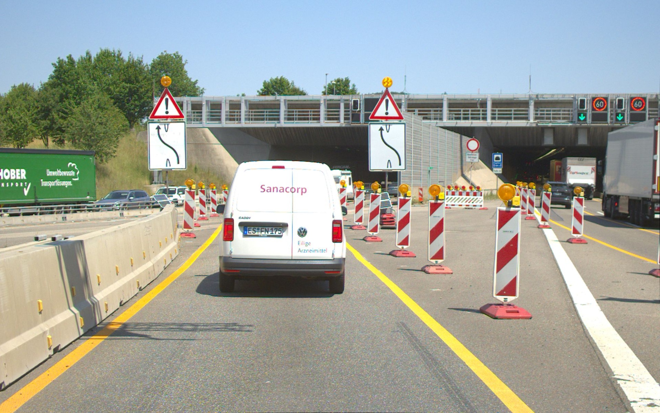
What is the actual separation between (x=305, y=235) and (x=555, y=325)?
364 cm

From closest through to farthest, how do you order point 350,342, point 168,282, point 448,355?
point 448,355
point 350,342
point 168,282

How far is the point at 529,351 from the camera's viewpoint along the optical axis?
10817 millimetres

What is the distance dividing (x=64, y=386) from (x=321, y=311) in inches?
218

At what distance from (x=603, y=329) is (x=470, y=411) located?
541 centimetres

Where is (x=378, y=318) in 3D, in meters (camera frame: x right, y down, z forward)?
(0.58, 1.30, 13.34)

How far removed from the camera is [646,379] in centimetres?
942

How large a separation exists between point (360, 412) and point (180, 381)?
1775 millimetres

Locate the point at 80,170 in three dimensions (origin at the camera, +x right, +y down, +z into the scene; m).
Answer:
(-15.40, -1.95, 73.52)

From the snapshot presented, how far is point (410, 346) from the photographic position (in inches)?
432

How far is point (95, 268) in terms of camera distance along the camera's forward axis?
12255 millimetres

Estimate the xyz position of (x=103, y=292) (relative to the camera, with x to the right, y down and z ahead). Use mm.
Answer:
(-2414, 966, 12705)

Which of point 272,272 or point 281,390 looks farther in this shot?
point 272,272

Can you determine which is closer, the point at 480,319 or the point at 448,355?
the point at 448,355

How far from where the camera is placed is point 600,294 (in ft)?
56.2

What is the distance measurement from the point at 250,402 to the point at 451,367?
2.27 metres

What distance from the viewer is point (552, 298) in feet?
53.0

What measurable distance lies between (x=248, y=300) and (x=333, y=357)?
492cm

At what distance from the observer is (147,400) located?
323 inches

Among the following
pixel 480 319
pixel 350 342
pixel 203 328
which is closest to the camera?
pixel 350 342

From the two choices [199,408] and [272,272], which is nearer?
[199,408]

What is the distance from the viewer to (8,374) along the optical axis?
8319 mm

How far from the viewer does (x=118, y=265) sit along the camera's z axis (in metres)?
13.9
